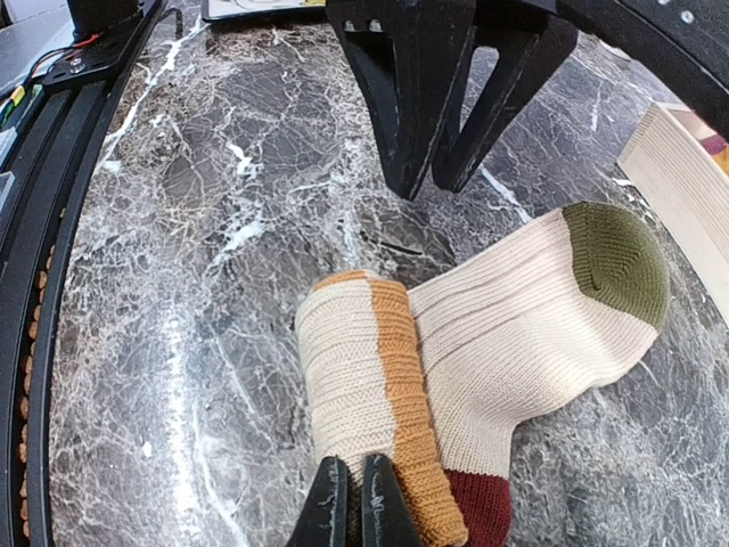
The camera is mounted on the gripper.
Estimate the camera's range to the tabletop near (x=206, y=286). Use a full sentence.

The camera sees the tabletop near (x=206, y=286) at a depth of 141mm.

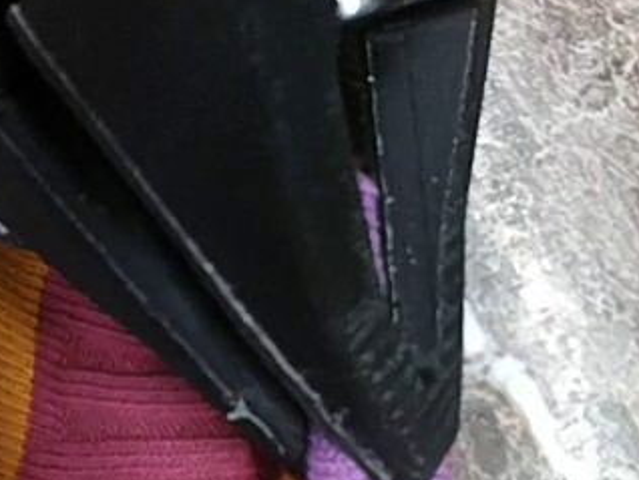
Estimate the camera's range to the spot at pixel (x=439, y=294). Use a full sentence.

The camera sees the spot at pixel (x=439, y=294) at a depth of 85mm.

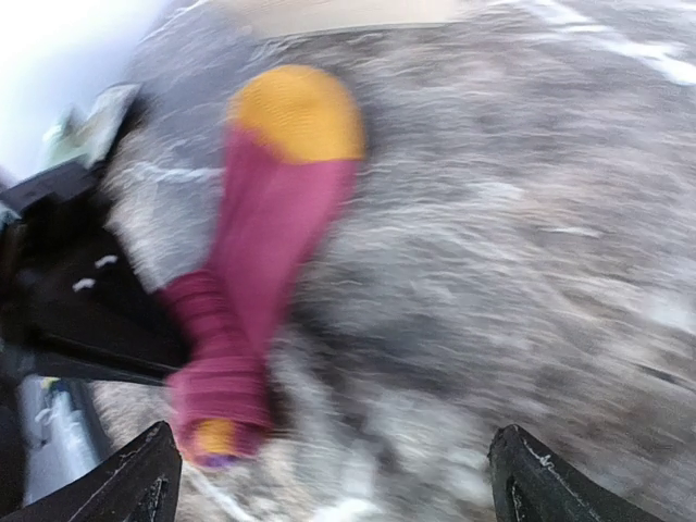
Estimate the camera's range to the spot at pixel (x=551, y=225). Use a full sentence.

The camera sees the spot at pixel (x=551, y=225) at a depth of 106mm.

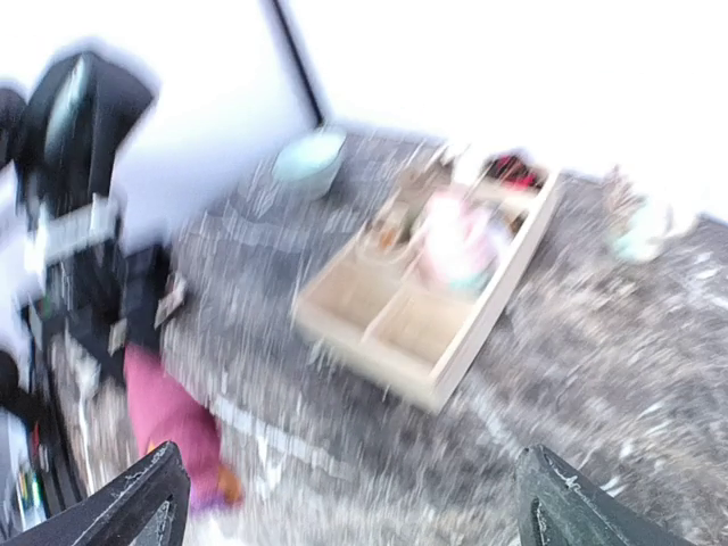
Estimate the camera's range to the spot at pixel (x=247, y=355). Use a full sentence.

The camera sees the spot at pixel (x=247, y=355) at a depth of 404mm.

